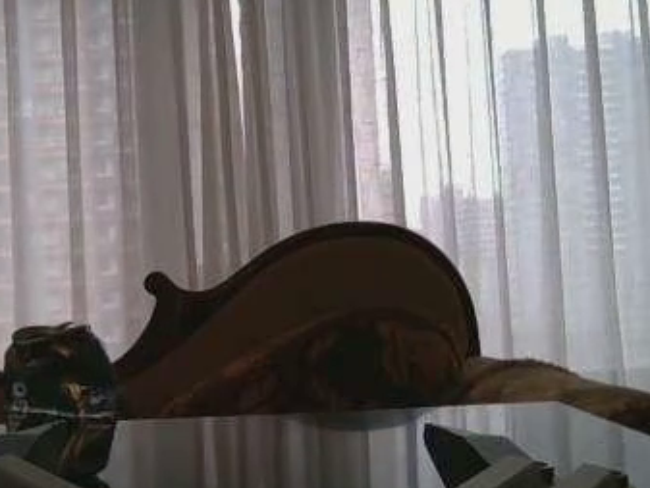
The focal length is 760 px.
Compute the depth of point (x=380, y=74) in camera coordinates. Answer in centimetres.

266.5 centimetres

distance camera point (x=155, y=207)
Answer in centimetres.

250.5 centimetres

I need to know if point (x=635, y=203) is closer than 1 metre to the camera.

no

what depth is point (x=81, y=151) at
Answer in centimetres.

248.0 centimetres

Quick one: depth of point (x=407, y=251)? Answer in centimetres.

197.5 centimetres

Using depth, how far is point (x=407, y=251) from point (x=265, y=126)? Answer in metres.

0.842 metres

